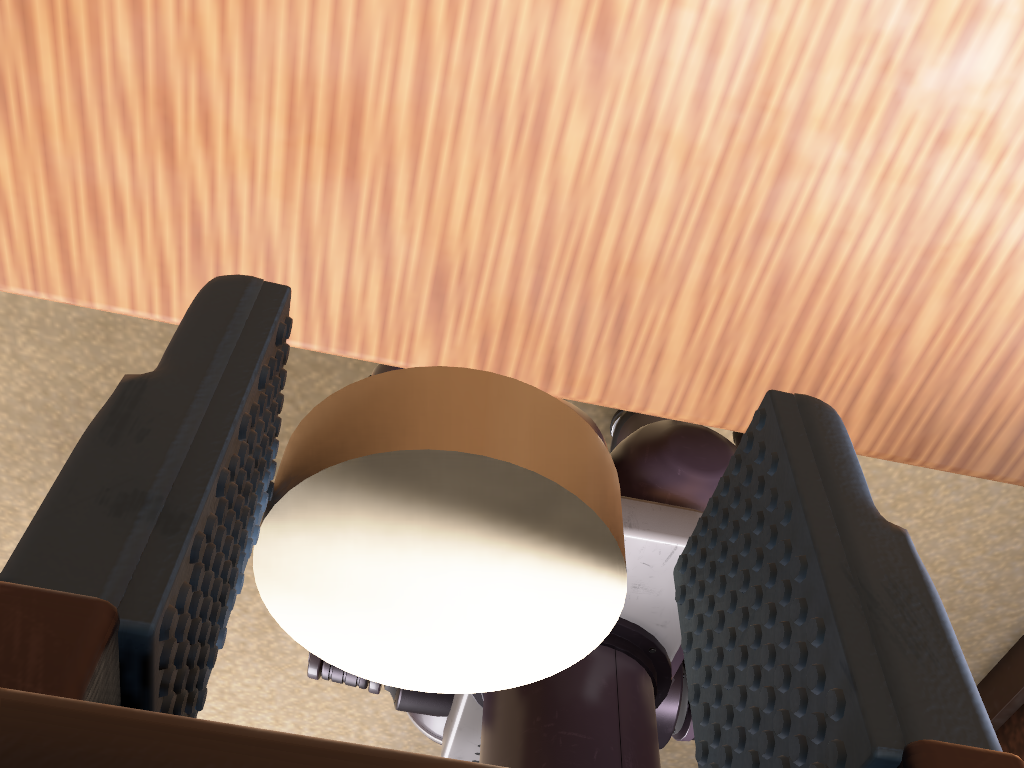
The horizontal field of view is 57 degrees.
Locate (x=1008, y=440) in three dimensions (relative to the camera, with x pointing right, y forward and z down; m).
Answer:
(0.246, 0.467, 0.028)

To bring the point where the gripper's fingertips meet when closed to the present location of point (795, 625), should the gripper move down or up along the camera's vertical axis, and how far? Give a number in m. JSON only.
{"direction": "down", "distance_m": 0.018}

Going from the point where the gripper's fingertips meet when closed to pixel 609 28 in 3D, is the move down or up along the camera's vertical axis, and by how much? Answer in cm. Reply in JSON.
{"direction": "up", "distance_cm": 14.0}

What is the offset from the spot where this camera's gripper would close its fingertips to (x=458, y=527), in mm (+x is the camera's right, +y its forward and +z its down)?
(-7, 3, 12)

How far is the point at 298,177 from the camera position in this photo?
1.288ft

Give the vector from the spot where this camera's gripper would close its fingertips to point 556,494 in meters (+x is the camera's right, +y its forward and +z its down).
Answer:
(0.007, -0.002, 0.007)

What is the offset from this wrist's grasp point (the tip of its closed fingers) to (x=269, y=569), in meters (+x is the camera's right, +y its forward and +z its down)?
(-0.035, 0.010, 0.019)

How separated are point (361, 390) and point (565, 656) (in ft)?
0.179

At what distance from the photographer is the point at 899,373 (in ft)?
1.457

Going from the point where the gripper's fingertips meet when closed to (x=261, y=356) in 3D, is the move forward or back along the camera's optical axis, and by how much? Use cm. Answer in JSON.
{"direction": "back", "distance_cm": 2.7}

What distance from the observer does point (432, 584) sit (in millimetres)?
142

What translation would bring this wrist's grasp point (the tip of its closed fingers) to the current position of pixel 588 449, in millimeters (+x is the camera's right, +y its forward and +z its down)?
(12, 9, 1)

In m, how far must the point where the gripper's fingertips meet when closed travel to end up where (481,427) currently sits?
0.004

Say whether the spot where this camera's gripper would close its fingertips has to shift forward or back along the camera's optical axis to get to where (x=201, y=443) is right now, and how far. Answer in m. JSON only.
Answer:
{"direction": "back", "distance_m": 0.039}

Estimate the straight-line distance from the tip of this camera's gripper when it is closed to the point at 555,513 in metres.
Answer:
0.012

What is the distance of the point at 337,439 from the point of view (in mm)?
131

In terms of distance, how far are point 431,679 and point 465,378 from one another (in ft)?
0.179

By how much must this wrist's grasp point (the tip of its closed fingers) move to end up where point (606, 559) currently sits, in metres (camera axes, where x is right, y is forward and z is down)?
(0.015, 0.006, 0.017)

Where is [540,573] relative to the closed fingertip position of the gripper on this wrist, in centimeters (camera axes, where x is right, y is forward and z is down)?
(0.5, 0.8, 2.0)

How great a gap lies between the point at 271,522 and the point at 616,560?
5.0cm
